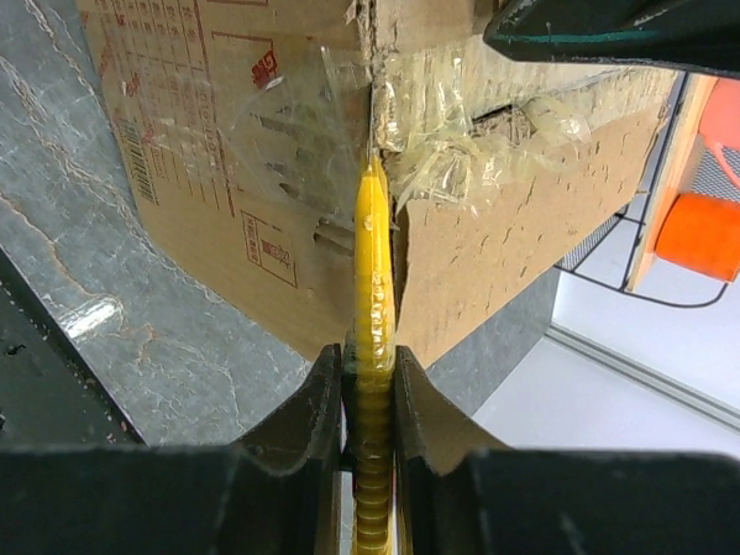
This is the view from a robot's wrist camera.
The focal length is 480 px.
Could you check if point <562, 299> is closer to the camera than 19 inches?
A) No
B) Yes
A
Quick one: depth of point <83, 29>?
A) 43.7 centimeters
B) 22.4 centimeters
B
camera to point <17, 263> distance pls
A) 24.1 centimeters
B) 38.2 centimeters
A
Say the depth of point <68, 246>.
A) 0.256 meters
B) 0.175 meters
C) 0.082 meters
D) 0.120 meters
A
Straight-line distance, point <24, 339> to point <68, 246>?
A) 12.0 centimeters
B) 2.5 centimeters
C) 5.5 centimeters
C
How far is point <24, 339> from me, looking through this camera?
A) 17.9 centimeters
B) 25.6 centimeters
B
